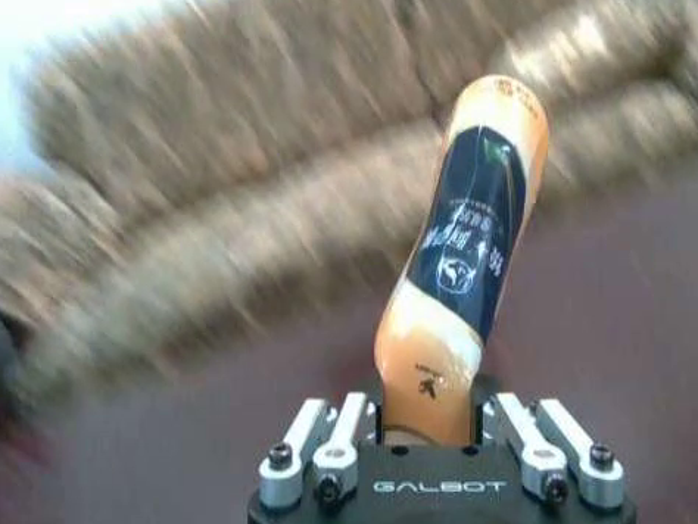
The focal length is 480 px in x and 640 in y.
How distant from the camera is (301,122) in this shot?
1.582 m

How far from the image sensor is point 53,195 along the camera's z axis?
1561mm

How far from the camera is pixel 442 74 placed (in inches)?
59.50

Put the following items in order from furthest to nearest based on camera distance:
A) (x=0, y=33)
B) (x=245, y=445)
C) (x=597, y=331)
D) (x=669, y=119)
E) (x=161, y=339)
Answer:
(x=0, y=33) → (x=161, y=339) → (x=669, y=119) → (x=245, y=445) → (x=597, y=331)

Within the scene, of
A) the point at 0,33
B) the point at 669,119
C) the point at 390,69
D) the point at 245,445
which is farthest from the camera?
the point at 0,33

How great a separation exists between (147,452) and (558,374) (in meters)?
0.473

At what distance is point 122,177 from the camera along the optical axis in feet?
5.436

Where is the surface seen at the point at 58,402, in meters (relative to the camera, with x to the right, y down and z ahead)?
(-0.666, 0.242, 1.182)

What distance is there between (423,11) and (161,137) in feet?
3.003

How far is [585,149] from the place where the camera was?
0.990m

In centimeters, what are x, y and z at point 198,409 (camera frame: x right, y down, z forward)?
(-18.8, 13.9, 63.0)

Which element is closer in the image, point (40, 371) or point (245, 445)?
point (245, 445)

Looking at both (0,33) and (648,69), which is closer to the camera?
(648,69)

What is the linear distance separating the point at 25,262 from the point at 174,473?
41.04 inches

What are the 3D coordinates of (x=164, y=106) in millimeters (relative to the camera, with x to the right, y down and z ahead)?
(-603, -385, 1624)

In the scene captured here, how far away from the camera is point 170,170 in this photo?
1.639 meters

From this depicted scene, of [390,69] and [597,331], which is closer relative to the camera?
[597,331]

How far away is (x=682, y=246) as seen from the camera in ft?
1.691

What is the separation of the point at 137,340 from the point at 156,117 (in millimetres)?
708

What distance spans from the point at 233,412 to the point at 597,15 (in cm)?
118.6

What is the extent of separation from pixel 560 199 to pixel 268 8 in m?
1.059

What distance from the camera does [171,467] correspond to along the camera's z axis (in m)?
0.558

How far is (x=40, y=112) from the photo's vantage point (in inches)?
65.47
